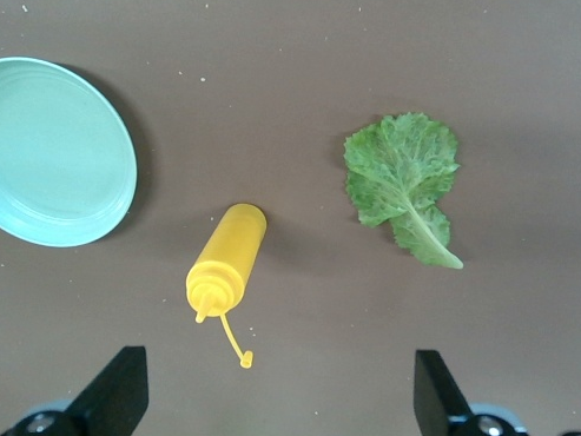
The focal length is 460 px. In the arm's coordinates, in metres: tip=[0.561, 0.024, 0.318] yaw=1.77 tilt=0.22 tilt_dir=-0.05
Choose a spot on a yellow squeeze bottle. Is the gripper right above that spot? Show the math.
Yellow squeeze bottle: at (219, 275)
Where the gripper would land: (318, 150)
Gap right in the image ~ -0.073 m
Gap up in the image ~ -0.067 m
Image right, in the arm's axes = (cos(yaw), sin(yaw)) = (cos(1.77), sin(1.77)) = (-0.198, 0.980)
Image up, in the arm's axes = (-sin(yaw), cos(yaw)) = (-0.980, -0.198)
Move = gap right * image right + gap up * image up = -0.073 * (-0.198, 0.980) + (-0.067) * (-0.980, -0.198) = (0.080, -0.058) m
New position = tip + move = (0.561, 0.024) + (0.080, -0.058) = (0.641, -0.034) m
Length of the move = sqrt(0.080**2 + (-0.058)**2) = 0.099 m
Lined up (within 0.02 m)? 0.099 >= 0.02, so no
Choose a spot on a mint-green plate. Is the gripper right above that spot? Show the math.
Mint-green plate: at (38, 150)
Where the gripper would land: (318, 150)
Gap right in the image ~ -0.296 m
Gap up in the image ~ 0.001 m
Image right, in the arm's axes = (cos(yaw), sin(yaw)) = (cos(1.77), sin(1.77)) = (-0.198, 0.980)
Image up, in the arm's axes = (-sin(yaw), cos(yaw)) = (-0.980, -0.198)
Move = gap right * image right + gap up * image up = -0.296 * (-0.198, 0.980) + 0.001 * (-0.980, -0.198) = (0.058, -0.290) m
New position = tip + move = (0.561, 0.024) + (0.058, -0.290) = (0.619, -0.266) m
Length of the move = sqrt(0.058**2 + (-0.290)**2) = 0.296 m
Lined up (within 0.02 m)? 0.296 >= 0.02, so no
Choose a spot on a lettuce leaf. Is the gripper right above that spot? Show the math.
Lettuce leaf: at (402, 165)
Where the gripper would land: (318, 150)
Gap right in the image ~ 0.083 m
Gap up in the image ~ -0.011 m
Image right, in the arm's axes = (cos(yaw), sin(yaw)) = (cos(1.77), sin(1.77)) = (-0.198, 0.980)
Image up, in the arm's axes = (-sin(yaw), cos(yaw)) = (-0.980, -0.198)
Move = gap right * image right + gap up * image up = 0.083 * (-0.198, 0.980) + (-0.011) * (-0.980, -0.198) = (-0.006, 0.084) m
New position = tip + move = (0.561, 0.024) + (-0.006, 0.084) = (0.555, 0.108) m
Length of the move = sqrt((-0.006)**2 + 0.084**2) = 0.084 m
Lined up (within 0.02 m)? 0.084 >= 0.02, so no
